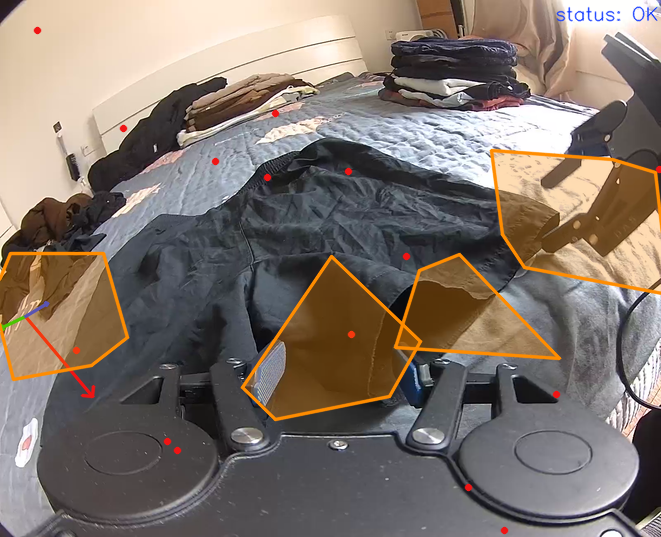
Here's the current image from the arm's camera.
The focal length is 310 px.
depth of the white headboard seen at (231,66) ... 140.2 centimeters
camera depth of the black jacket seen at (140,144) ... 110.5 centimeters
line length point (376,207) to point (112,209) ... 78.0 centimeters
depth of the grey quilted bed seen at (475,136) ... 45.7 centimeters
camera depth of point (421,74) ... 66.5 centimeters
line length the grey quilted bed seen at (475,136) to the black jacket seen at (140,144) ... 134.9 centimeters
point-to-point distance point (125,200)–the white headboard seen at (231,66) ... 116.1 centimeters
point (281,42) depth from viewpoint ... 142.5 centimeters
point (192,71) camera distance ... 133.7 centimeters
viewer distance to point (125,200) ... 74.9 centimeters
